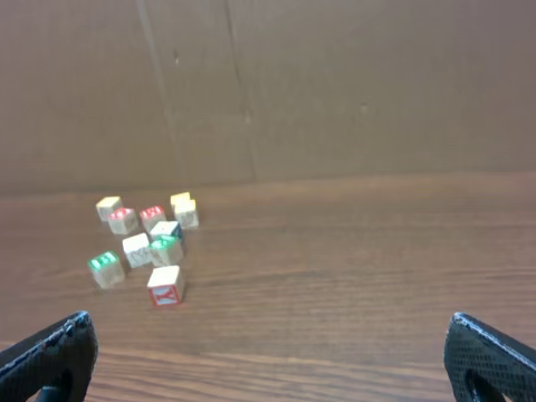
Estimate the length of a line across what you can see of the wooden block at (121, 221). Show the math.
Actual size: about 4.3 cm
Edges: (108, 221), (137, 221)
Size in pixels = 137 - 108 = 29 px
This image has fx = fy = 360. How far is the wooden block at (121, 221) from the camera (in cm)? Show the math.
Distance = focal length * actual size / size in pixels = 360 * 4.3 / 29 = 53.4 cm
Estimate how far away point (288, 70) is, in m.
0.556
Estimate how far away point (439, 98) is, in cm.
53.2
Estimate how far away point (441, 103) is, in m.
0.535
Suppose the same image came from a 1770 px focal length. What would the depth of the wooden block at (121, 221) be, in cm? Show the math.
Distance = focal length * actual size / size in pixels = 1770 * 4.3 / 29 = 262.4 cm
